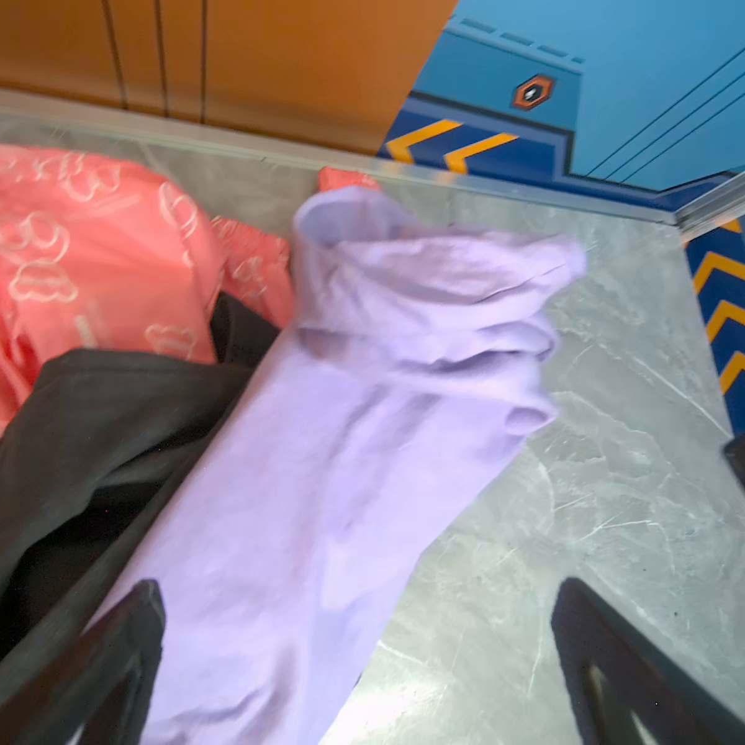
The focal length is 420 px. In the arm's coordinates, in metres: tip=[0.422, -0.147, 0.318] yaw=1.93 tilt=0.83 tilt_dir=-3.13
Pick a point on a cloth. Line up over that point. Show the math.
Cloth: pixel (342, 518)
Where the gripper would land: (279, 557)
Error right in the picture ~ 0.030 m
Error up in the picture ~ 0.015 m
Picture right, in the arm's axes = (cos(yaw), sin(yaw)) = (cos(1.93), sin(1.93)) = (-0.352, 0.936)
Picture up, in the arm's axes = (-sin(yaw), cos(yaw)) = (-0.936, -0.352)
Move = error right * picture right + error up * picture up = 0.030 * (-0.352, 0.936) + 0.015 * (-0.936, -0.352) = (-0.025, 0.023) m
Target = tip + move = (0.422, -0.147) + (-0.025, 0.023) = (0.397, -0.124) m
Distance to move = sqrt((-0.025)**2 + 0.023**2) = 0.034 m
Lined up before moving (within 0.02 m)? 0.034 >= 0.02, so no
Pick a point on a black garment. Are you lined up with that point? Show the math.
Black garment: pixel (11, 536)
Where the gripper would land: (279, 557)
Error right in the picture ~ -0.108 m
Error up in the picture ~ 0.009 m
Picture right, in the arm's axes = (cos(yaw), sin(yaw)) = (cos(1.93), sin(1.93)) = (-0.352, 0.936)
Picture up, in the arm's axes = (-sin(yaw), cos(yaw)) = (-0.936, -0.352)
Move = error right * picture right + error up * picture up = -0.108 * (-0.352, 0.936) + 0.009 * (-0.936, -0.352) = (0.030, -0.104) m
Target = tip + move = (0.422, -0.147) + (0.030, -0.104) = (0.452, -0.251) m
Distance to move = sqrt(0.030**2 + (-0.104)**2) = 0.108 m
Lined up (within 0.02 m)? 0.108 >= 0.02, so no
